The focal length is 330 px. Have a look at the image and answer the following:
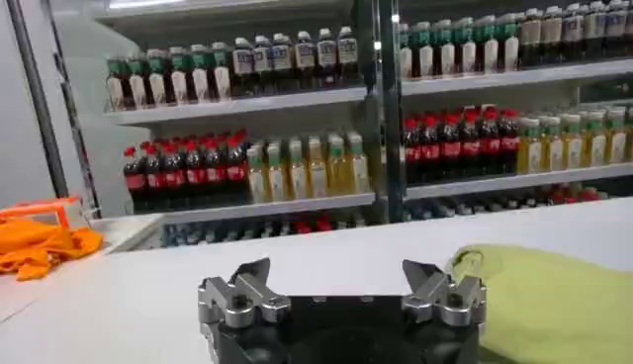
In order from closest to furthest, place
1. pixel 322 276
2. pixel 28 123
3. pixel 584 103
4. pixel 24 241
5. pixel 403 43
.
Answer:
1. pixel 322 276
2. pixel 24 241
3. pixel 403 43
4. pixel 584 103
5. pixel 28 123

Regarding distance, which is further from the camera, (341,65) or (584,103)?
(584,103)

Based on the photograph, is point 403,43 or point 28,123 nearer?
point 403,43

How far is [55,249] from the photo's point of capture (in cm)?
61.8

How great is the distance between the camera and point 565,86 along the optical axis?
142.2 cm

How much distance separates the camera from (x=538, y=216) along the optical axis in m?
0.609

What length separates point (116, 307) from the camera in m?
0.437

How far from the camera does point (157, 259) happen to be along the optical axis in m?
0.584

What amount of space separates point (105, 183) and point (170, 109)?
58.5cm

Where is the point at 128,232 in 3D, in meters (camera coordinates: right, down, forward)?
(-0.444, 0.110, 0.761)

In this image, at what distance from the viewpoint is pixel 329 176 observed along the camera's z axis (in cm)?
115.0

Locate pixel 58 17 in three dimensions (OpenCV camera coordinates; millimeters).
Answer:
(-958, -625, 1202)

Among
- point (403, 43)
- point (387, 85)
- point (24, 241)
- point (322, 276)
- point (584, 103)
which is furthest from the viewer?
point (584, 103)

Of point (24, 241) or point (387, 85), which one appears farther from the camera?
point (387, 85)

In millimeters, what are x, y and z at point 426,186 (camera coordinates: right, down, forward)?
(376, 1, 1123)

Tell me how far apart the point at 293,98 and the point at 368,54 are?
27.5cm

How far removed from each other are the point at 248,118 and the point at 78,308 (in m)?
1.046

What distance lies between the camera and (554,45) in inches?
43.69

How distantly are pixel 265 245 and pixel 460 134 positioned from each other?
2.807 ft

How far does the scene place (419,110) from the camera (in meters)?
1.377

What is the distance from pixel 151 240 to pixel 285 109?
30.34 inches

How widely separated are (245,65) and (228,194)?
17.42 inches

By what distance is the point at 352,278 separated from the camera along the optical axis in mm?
453
